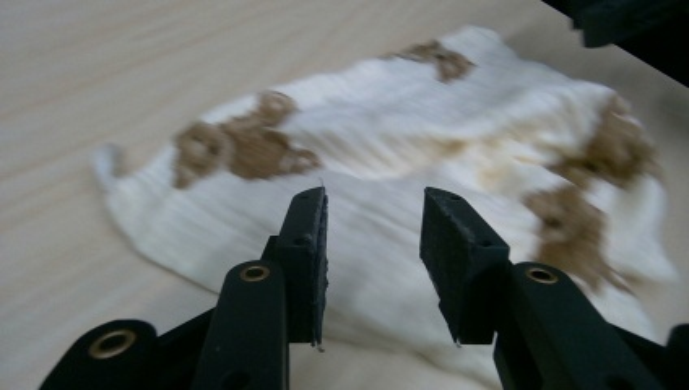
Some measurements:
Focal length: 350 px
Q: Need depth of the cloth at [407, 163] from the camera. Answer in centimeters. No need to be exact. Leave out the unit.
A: 19
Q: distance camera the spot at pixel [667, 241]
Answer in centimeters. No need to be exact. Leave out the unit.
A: 20
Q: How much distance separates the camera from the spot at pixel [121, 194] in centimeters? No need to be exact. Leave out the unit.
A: 16
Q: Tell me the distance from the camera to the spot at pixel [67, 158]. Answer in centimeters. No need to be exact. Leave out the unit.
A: 16
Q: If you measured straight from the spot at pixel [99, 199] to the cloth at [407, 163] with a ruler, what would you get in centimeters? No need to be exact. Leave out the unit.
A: 15
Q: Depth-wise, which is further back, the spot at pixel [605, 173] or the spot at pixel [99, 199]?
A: spot at pixel [605, 173]
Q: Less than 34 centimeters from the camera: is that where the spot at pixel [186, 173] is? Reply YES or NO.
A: YES
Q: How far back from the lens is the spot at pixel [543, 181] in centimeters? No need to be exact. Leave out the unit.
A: 17
